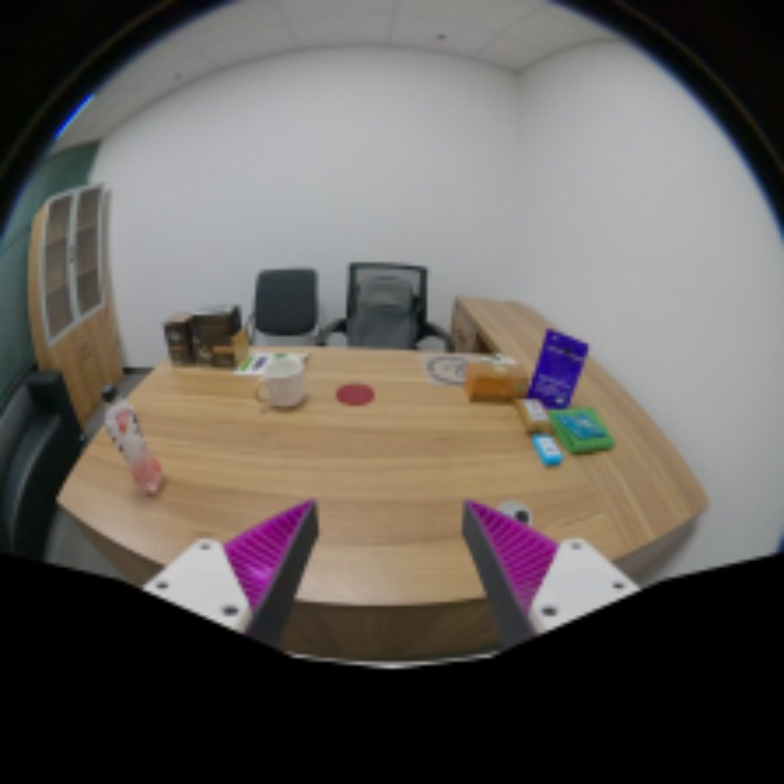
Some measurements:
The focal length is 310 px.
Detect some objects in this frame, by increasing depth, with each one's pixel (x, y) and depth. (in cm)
- small blue box: [544, 446], 57.5 cm
- white mug: [281, 383], 60.5 cm
- green packet: [558, 418], 65.0 cm
- purple box: [561, 358], 68.2 cm
- orange box: [488, 383], 70.5 cm
- dark brown box: [176, 330], 71.6 cm
- dark brown box: [211, 327], 71.6 cm
- red round coaster: [362, 393], 72.6 cm
- black office chair: [386, 302], 146.5 cm
- black office chair: [285, 299], 161.8 cm

